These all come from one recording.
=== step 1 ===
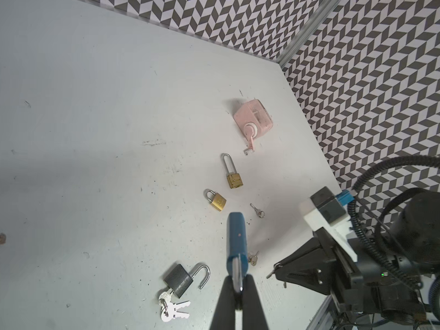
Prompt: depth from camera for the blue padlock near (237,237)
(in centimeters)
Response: approximately 9.5 centimeters

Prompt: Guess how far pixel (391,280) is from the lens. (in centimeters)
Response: approximately 20.9 centimeters

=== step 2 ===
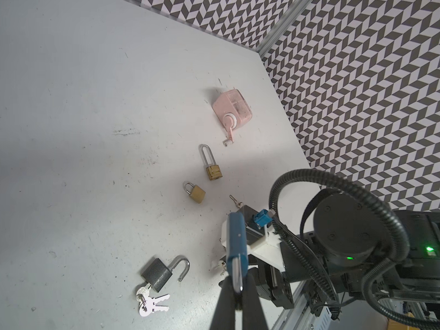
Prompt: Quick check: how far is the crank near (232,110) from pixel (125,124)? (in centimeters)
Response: approximately 22.3 centimeters

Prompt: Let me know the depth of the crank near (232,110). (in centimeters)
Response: approximately 43.3 centimeters

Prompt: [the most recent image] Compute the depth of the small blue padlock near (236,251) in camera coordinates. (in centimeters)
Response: approximately 8.9 centimeters

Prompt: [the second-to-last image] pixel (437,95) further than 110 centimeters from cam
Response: no

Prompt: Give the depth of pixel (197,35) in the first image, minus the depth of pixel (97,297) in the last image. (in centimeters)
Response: 35.2 centimeters

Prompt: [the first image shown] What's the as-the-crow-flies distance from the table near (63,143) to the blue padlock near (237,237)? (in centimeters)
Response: approximately 28.5 centimeters

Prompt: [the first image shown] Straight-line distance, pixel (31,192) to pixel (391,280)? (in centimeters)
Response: approximately 45.0 centimeters

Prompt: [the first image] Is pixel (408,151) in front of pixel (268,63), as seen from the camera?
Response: yes

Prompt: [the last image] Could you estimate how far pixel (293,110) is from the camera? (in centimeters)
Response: approximately 76.2 centimeters

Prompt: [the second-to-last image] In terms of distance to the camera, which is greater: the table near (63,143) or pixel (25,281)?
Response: the table near (63,143)

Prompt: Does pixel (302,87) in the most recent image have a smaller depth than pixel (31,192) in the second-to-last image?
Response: no

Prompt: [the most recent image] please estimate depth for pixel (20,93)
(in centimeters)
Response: approximately 26.2 centimeters

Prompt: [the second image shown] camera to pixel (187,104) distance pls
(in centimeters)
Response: approximately 42.7 centimeters

